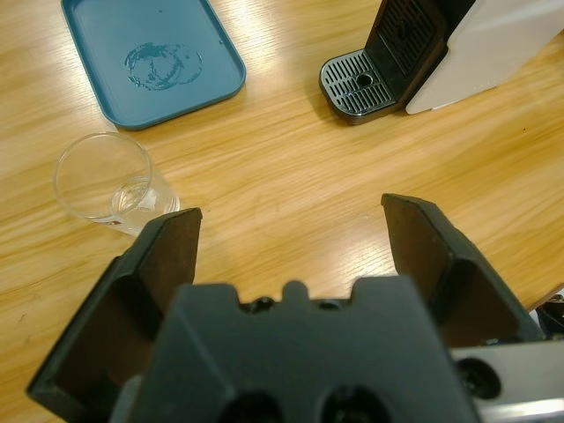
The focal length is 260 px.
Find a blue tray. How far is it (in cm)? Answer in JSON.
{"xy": [149, 57], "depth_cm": 31.6}
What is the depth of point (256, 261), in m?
0.28
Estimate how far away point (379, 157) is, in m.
0.32
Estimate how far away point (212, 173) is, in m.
0.29
